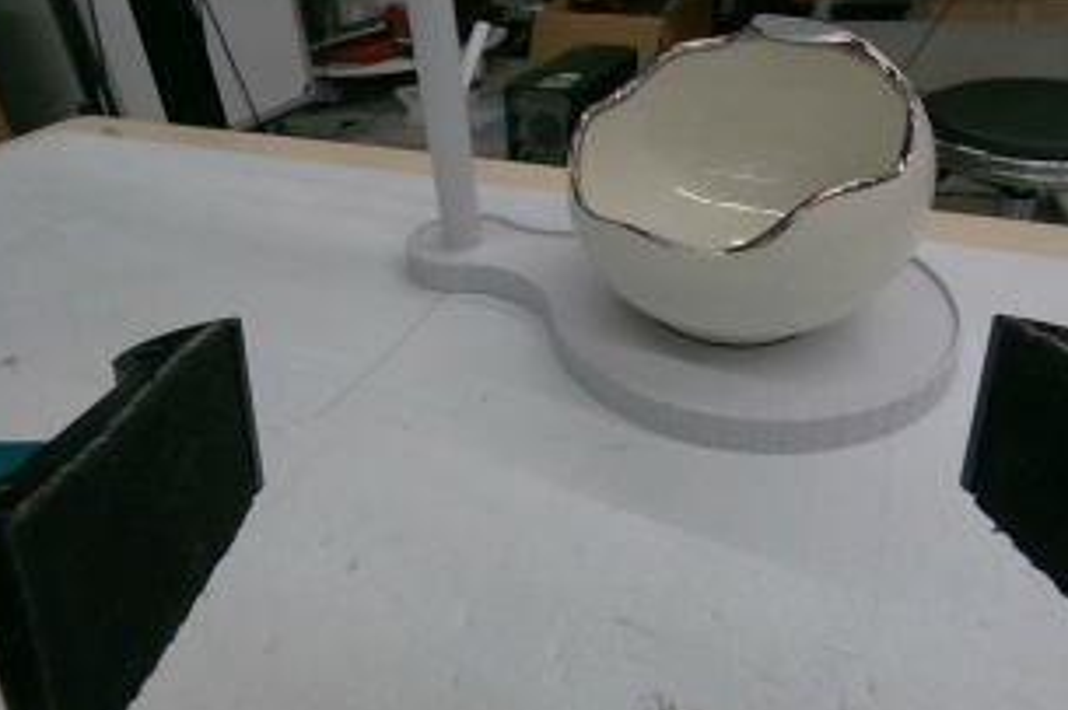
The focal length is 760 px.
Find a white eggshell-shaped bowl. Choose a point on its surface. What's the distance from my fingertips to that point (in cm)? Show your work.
Where the fingertips would meet: at (588, 361), depth ~ 11.2 cm
White eggshell-shaped bowl: at (754, 162), depth ~ 32.2 cm
Forward = object depth - fingertip depth = 32.2 - 11.2 = 21.0 cm
Right of the fingertips ~ 8.7 cm
Down from the fingertips ~ -7.2 cm
Distance = sqrt(forward**2 + right**2 + down**2) = sqrt(21.0**2 + 8.7**2 + (-7.2)**2) = 23.8 cm
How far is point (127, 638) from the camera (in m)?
0.066
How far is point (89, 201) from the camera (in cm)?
50.5
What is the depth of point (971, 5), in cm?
165.5
